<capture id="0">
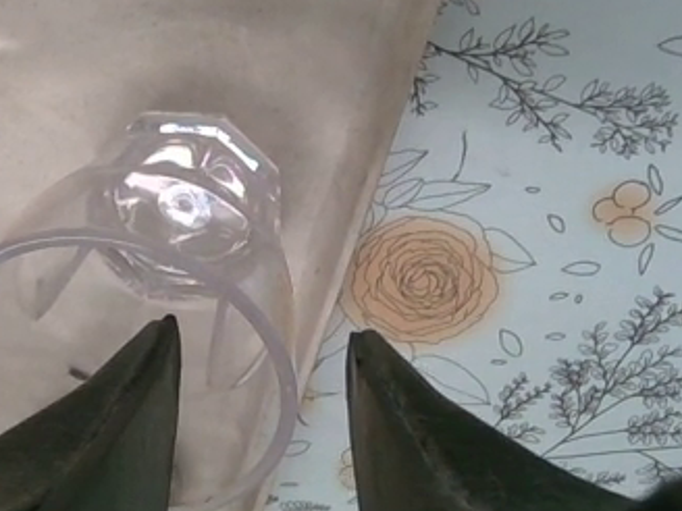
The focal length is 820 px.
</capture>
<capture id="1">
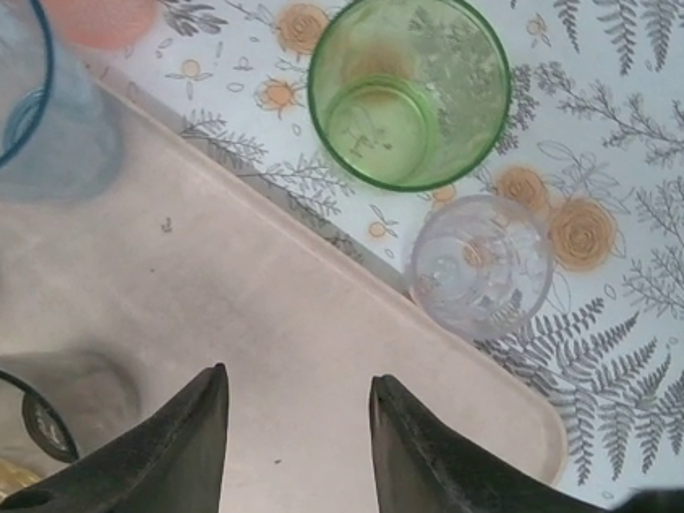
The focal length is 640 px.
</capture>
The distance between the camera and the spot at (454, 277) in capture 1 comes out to 0.353m.
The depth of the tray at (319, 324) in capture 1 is 0.345m.
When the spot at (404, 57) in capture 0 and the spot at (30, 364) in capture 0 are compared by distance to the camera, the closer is the spot at (404, 57) in capture 0.
